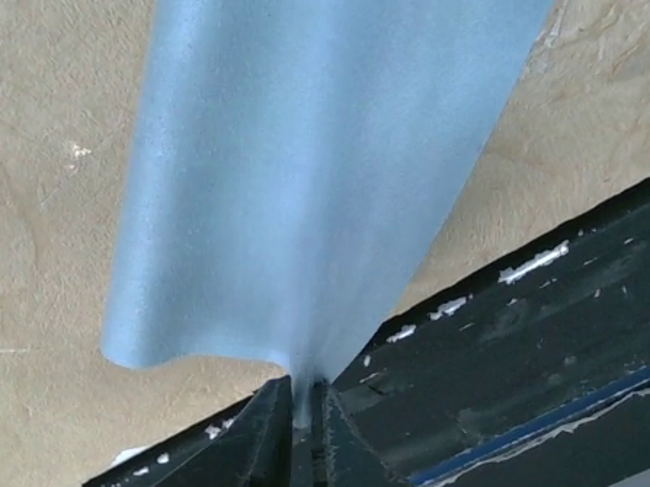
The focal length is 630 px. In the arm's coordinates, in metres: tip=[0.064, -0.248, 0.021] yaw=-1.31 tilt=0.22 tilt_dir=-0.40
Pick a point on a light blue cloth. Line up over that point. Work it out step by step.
Light blue cloth: pixel (339, 45)
Going straight down, the gripper lands at: (294, 352)
Error right in the picture ≈ 0.010 m
Error up in the picture ≈ 0.076 m
Picture right, in the arm's axes = (cos(yaw), sin(yaw)) = (cos(-1.31), sin(-1.31)) = (0.258, -0.966)
Picture up, in the arm's axes = (-sin(yaw), cos(yaw)) = (0.966, 0.258)
Move = error right * picture right + error up * picture up = 0.010 * (0.258, -0.966) + 0.076 * (0.966, 0.258) = (0.076, 0.010) m
Goal = tip + move = (0.064, -0.248) + (0.076, 0.010) = (0.140, -0.238) m
Length of the move = sqrt(0.076^2 + 0.010^2) = 0.077 m
Lined up before moving (within 0.02 m)? 0.077 >= 0.02, so no
